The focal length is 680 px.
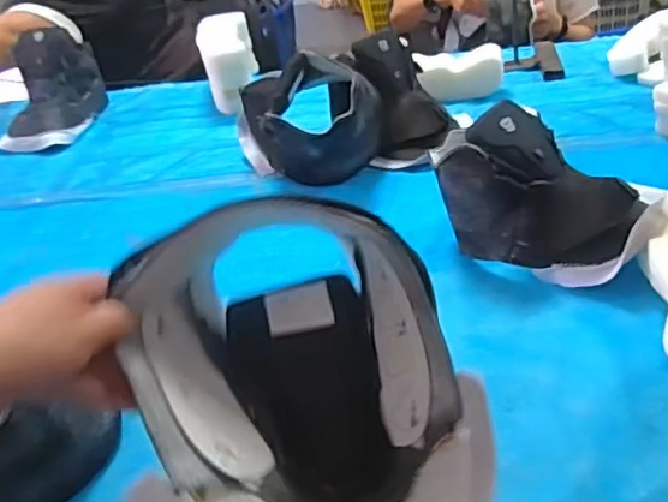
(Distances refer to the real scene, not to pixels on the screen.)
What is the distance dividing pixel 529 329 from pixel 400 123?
495mm

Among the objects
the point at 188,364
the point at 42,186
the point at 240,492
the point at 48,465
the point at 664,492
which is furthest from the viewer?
the point at 42,186

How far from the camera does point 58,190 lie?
46.69 inches

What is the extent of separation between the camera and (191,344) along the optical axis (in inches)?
18.49

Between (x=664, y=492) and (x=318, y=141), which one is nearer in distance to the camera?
(x=664, y=492)

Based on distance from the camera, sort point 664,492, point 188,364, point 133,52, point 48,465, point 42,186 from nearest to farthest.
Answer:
point 188,364, point 664,492, point 48,465, point 42,186, point 133,52

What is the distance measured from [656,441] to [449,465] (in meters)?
0.252

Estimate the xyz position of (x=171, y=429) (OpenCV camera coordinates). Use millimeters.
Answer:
(-88, 100, 395)

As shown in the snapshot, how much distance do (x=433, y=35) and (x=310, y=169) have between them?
1054mm

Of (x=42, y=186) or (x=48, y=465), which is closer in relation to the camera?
(x=48, y=465)

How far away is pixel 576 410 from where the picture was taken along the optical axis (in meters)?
0.578

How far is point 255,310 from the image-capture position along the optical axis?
0.502 metres

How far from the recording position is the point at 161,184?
117.0cm

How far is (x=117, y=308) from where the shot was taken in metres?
0.411

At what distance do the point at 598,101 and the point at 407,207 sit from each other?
460 millimetres

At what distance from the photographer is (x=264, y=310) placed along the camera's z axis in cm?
49.8

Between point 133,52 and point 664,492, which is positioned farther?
point 133,52

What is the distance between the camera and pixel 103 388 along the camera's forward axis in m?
0.407

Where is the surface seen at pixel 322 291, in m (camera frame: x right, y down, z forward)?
(-0.006, 0.030, 0.505)

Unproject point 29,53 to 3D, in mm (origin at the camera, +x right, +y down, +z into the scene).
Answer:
(-545, -359, 1394)

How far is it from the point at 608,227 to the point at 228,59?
2.655 ft

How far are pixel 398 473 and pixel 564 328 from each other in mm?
338

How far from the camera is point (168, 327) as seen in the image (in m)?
0.460
